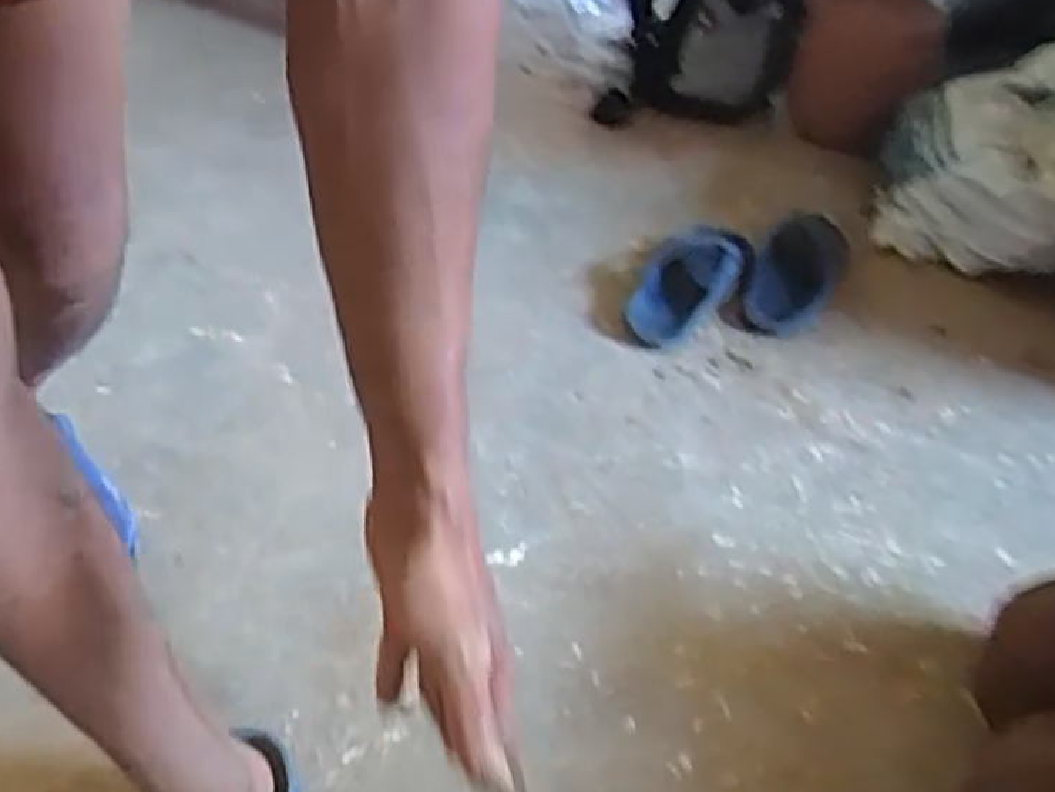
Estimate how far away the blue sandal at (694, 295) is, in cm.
130.5
